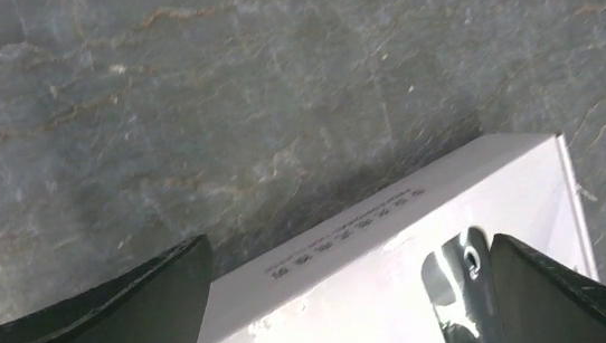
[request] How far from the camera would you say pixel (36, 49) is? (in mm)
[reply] The camera is 212 millimeters from pixel (36, 49).
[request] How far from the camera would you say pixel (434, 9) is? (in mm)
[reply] The camera is 295 millimeters from pixel (434, 9).
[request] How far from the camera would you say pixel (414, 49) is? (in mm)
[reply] The camera is 289 millimeters from pixel (414, 49).
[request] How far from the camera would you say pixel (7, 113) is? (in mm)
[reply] The camera is 208 millimeters from pixel (7, 113).
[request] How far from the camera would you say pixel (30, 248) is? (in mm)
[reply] The camera is 213 millimeters from pixel (30, 248).
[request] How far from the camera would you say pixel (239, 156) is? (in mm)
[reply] The camera is 248 millimeters from pixel (239, 156).
